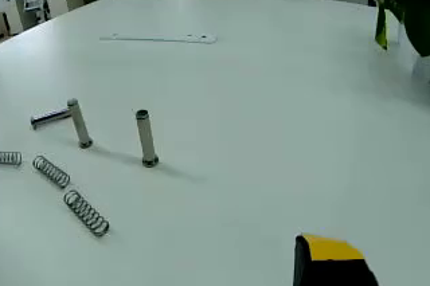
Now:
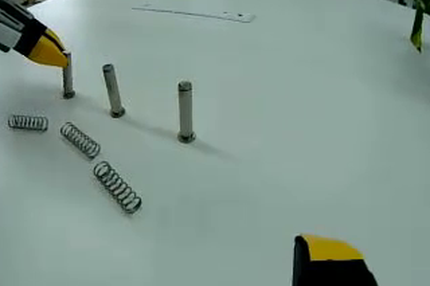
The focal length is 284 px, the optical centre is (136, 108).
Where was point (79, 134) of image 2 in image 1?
[50, 166]
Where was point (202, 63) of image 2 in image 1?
[168, 87]
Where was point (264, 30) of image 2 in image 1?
[228, 48]
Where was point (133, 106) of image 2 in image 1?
[100, 136]
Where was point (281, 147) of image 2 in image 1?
[245, 162]
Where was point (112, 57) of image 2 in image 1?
[79, 89]
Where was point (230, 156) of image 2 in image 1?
[194, 176]
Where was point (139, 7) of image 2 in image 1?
[107, 36]
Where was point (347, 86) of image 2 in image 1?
[312, 95]
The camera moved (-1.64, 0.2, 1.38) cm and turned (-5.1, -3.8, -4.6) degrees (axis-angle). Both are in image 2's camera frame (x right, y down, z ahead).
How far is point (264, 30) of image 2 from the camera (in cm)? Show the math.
Match in image 1: (228, 48)
Lens distortion: too large to triangulate
Depth ≈ 46.4 cm
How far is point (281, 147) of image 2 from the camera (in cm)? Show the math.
Match in image 1: (245, 162)
Lens distortion: too large to triangulate
Depth ≈ 23.4 cm
